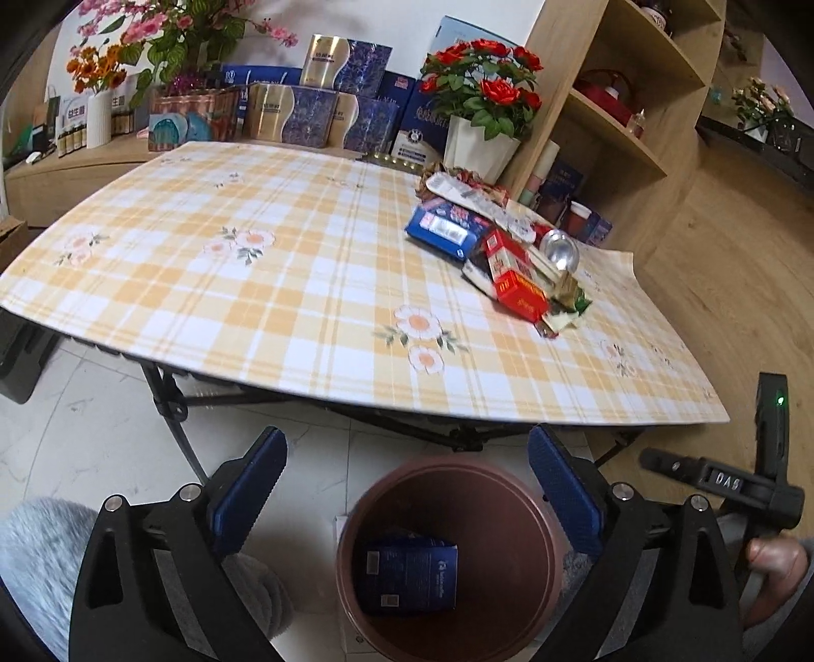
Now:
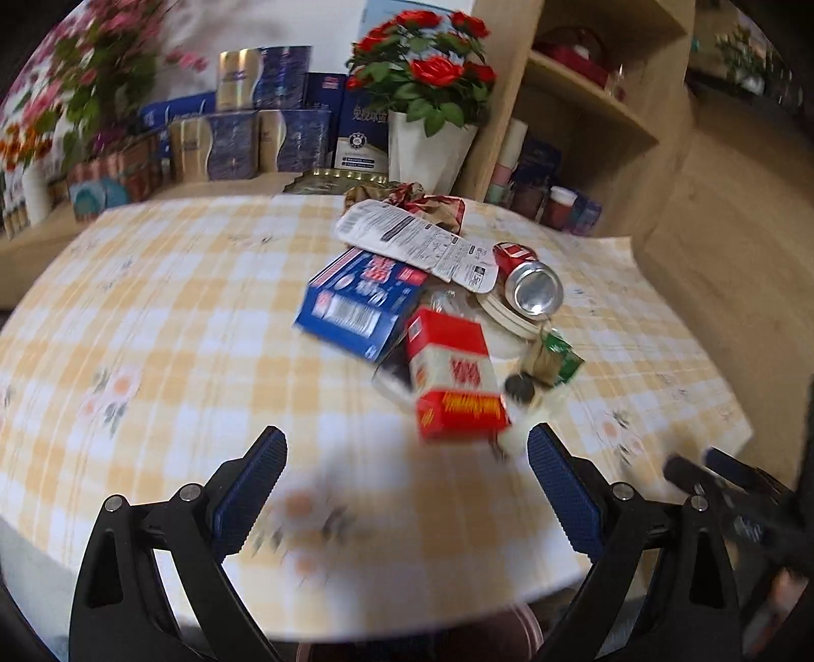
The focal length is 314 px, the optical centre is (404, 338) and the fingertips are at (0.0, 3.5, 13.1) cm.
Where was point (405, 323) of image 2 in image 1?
[481, 243]
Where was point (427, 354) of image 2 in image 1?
[502, 252]
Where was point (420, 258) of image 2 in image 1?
[487, 213]
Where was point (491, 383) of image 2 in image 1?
[538, 283]
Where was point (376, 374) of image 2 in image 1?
[463, 266]
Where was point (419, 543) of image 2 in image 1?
[500, 364]
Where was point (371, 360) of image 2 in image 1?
[458, 259]
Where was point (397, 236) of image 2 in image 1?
[470, 197]
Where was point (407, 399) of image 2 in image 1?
[486, 281]
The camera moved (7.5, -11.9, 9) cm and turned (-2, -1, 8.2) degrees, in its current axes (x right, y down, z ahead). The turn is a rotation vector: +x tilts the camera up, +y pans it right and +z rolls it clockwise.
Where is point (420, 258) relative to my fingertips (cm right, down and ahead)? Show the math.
In image 1: (487, 213)
Lens distortion: too large to triangulate
Depth ≈ 28.2 cm
Right of the camera = (x - centre x) · depth / focal length = (420 - 404) · 28.2 / 314 = 1.4 cm
Down from the camera = (y - centre y) · depth / focal length = (258 - 338) · 28.2 / 314 = -7.2 cm
From the fingertips = (right, down, depth) - fingertips = (1.4, -7.2, 28.2) - (0.0, 3.5, 13.1) = (1.4, -10.7, 15.1) cm
Is that point where the fingertips would close? no
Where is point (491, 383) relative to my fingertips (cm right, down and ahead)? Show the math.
In image 1: (538, 283)
Lens distortion: too large to triangulate
Depth ≈ 21.0 cm
Right of the camera ≈ 6.0 cm
Down from the camera ≈ 3.1 cm
From the fingertips = (right, down, depth) - fingertips = (6.0, 3.1, 21.0) - (0.0, 3.5, 13.1) = (6.0, -0.4, 7.9) cm
Is that point where the fingertips would close? no
